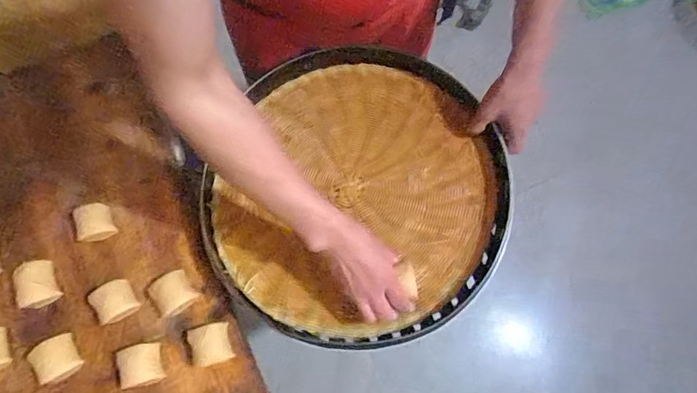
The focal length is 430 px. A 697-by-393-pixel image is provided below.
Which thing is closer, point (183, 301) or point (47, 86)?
point (183, 301)

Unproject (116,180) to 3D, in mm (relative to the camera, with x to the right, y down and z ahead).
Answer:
(-390, -28, 710)

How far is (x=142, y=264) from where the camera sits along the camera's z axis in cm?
66.7

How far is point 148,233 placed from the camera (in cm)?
68.4

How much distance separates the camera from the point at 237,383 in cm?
61.3

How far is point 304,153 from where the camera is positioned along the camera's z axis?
0.694 metres

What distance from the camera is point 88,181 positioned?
71.3 cm

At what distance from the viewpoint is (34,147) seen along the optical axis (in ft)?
2.474

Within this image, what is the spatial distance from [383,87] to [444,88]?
9.9 cm

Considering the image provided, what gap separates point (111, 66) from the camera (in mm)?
797

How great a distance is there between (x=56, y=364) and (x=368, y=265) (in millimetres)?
486

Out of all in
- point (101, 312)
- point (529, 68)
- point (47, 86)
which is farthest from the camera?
point (47, 86)

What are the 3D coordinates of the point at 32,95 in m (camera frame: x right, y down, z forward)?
(-0.588, -0.187, 0.785)

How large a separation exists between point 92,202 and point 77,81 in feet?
0.866

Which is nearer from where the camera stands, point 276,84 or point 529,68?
point 529,68

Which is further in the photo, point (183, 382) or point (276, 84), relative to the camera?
point (276, 84)

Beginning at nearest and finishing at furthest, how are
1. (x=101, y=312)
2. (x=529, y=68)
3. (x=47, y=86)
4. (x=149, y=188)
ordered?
(x=529, y=68) → (x=101, y=312) → (x=149, y=188) → (x=47, y=86)

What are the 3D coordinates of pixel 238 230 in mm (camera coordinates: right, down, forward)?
(-170, 53, 661)

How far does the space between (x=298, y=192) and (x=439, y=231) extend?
0.825 feet

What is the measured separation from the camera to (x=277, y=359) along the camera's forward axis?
1285 mm

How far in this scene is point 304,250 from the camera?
652 millimetres

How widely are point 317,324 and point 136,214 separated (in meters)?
0.351

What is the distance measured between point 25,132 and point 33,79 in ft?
0.371
